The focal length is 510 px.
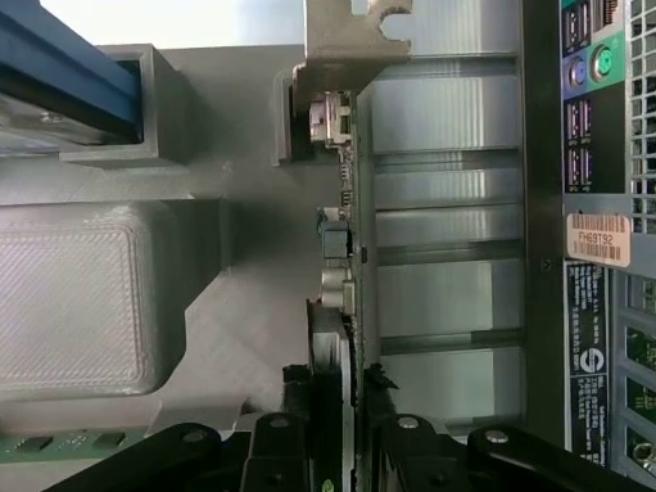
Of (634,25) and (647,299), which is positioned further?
(647,299)

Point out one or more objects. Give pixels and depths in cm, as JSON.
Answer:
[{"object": "gpu", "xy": [354, 237], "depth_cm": 14.5}]

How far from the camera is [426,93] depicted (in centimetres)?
21.6

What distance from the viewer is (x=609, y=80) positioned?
0.173m

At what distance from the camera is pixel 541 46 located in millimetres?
198

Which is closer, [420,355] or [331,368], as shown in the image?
[331,368]

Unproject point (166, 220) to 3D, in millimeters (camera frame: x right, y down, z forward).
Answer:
(-27, -4, 82)

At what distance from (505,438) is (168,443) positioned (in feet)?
0.214

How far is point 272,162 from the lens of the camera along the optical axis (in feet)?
0.688

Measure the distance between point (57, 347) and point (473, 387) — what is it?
7.72 inches

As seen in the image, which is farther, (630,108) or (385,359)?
(385,359)

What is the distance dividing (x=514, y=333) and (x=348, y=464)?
0.122m

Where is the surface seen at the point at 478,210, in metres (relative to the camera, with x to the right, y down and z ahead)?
(0.065, -0.016, 0.223)

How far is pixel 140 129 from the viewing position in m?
0.169

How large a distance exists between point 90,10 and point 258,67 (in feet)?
0.246

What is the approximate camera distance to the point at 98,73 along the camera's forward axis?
0.136m

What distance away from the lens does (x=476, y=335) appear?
0.228 m

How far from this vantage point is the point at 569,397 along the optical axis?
21.5 cm
